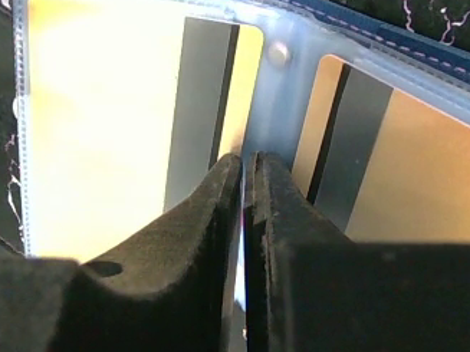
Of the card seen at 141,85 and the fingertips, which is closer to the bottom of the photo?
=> the fingertips
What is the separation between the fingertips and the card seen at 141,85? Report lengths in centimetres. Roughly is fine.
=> 3 centimetres
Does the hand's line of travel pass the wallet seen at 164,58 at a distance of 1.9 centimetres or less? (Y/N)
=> N
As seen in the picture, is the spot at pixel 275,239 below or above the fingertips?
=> below
